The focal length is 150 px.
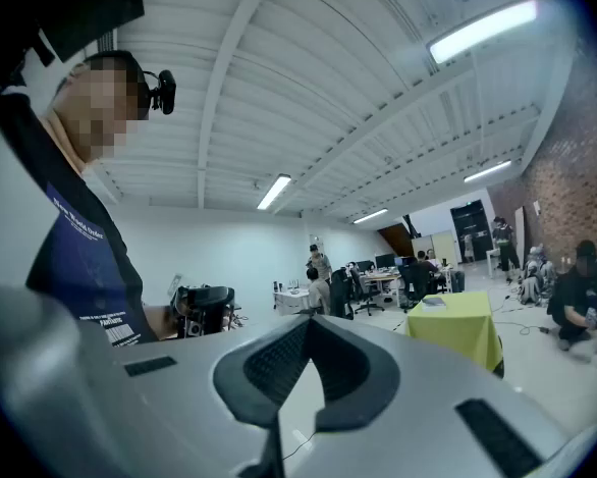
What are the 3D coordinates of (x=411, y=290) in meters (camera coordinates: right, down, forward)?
(2.187, 1.020, 2.479)

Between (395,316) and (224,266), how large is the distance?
12.215ft

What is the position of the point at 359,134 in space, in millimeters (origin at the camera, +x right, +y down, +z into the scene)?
(782, -1398, 1720)

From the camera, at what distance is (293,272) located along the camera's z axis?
3966mm

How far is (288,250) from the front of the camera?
4.05 metres

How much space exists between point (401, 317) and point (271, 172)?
12.184 feet

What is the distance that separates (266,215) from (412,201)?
14.609 ft

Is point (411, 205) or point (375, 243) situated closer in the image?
point (411, 205)

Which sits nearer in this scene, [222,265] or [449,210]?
[222,265]

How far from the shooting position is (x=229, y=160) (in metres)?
2.19

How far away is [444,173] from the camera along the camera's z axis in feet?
8.89

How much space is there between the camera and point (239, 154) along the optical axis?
2.10m

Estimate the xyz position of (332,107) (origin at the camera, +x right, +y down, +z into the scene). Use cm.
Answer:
(37.5, -154.4, 145.7)

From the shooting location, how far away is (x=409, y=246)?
19.891ft

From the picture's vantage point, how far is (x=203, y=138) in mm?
1451

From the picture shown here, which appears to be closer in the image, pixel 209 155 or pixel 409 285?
pixel 209 155

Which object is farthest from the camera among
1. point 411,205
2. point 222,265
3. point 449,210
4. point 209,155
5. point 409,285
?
point 449,210

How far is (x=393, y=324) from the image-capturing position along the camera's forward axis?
223.9 centimetres

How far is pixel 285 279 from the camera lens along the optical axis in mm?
3799

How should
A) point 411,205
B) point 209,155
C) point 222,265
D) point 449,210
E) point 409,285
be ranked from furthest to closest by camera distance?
1. point 449,210
2. point 411,205
3. point 222,265
4. point 409,285
5. point 209,155

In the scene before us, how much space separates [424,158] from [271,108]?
9.052 feet

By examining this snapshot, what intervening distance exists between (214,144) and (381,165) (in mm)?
2885

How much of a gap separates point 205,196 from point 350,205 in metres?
3.93
